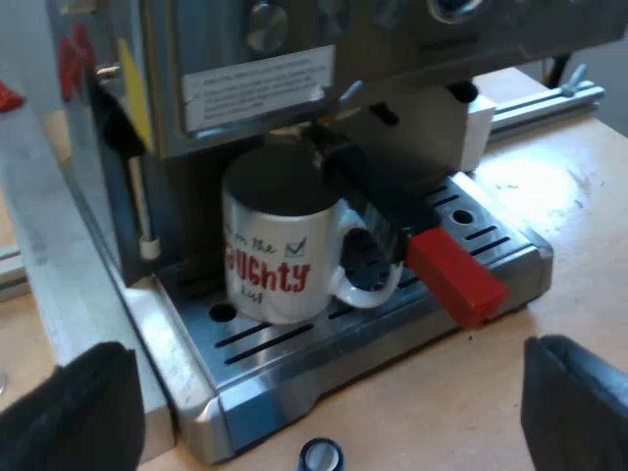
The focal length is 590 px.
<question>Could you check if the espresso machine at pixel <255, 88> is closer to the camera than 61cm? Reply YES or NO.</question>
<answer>YES.</answer>
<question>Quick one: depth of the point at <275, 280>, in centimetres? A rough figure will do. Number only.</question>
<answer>38</answer>
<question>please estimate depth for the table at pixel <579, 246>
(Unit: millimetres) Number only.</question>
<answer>576</answer>
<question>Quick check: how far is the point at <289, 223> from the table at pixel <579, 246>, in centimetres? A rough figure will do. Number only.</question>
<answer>35</answer>
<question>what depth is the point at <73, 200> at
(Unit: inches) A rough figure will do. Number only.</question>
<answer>20</answer>
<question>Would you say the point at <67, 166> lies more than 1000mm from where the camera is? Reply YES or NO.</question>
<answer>NO.</answer>
